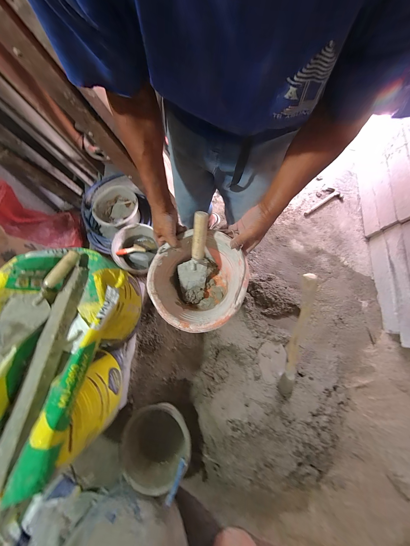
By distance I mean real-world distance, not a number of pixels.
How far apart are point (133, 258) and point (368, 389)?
4.400 ft

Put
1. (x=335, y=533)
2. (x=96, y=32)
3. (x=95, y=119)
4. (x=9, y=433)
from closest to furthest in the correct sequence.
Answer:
(x=96, y=32), (x=9, y=433), (x=95, y=119), (x=335, y=533)

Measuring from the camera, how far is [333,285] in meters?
1.117

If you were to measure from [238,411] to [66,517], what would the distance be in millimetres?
777

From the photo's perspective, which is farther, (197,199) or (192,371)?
(192,371)

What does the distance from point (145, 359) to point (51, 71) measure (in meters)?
1.137

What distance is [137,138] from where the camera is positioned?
0.375 m

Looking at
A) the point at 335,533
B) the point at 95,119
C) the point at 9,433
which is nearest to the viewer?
the point at 9,433

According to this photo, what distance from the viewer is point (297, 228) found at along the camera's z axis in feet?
3.942

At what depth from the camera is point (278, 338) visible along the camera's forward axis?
1.016m

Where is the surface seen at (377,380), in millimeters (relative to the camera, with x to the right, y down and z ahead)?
(825, 513, 923)

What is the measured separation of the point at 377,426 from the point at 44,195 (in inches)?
79.96

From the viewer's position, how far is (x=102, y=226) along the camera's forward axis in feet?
3.926

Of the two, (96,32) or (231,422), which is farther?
(231,422)

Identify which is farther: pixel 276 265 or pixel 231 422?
pixel 276 265

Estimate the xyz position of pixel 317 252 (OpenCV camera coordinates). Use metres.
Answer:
(0.661, -0.119, 1.136)

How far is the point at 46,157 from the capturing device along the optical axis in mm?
1041

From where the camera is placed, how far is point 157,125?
0.387m

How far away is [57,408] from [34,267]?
358mm

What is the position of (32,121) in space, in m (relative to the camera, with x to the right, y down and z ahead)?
(-0.795, -0.697, 0.887)

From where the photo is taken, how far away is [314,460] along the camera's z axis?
2.632 ft

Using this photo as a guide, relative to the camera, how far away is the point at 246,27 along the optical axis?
179 millimetres

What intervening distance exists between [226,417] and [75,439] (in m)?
0.572
